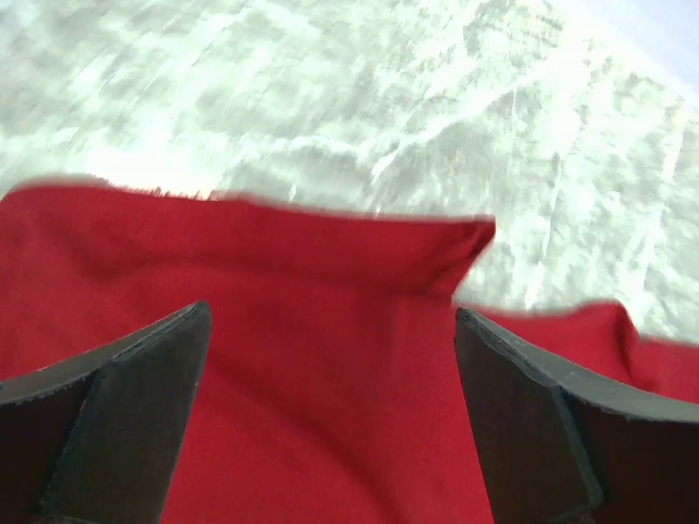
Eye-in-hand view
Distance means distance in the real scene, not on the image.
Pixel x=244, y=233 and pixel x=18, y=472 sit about 19.0 cm from each other.
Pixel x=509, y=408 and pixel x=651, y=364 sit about 32.9 cm from each other.
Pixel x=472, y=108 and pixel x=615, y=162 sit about 12.7 cm from each other.
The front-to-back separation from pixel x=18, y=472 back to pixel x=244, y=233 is 18.3 cm.
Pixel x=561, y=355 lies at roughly 31.8 cm from the camera.
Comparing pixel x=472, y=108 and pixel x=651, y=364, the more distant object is pixel x=651, y=364.
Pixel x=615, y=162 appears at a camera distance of 31.8 cm.
